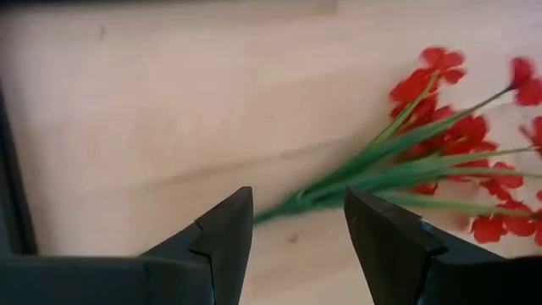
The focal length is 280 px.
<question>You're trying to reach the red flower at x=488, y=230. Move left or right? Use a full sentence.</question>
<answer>Relative to my fingers, the red flower at x=488, y=230 is on my right.</answer>
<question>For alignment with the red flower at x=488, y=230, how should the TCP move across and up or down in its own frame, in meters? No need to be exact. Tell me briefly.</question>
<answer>It's 0.16m to the right and 0.07m down.</answer>
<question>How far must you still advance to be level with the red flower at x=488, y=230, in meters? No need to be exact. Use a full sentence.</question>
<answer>Projected onto the approach axis, the distance from the fingertips to the red flower at x=488, y=230 comes to 0.09m.</answer>
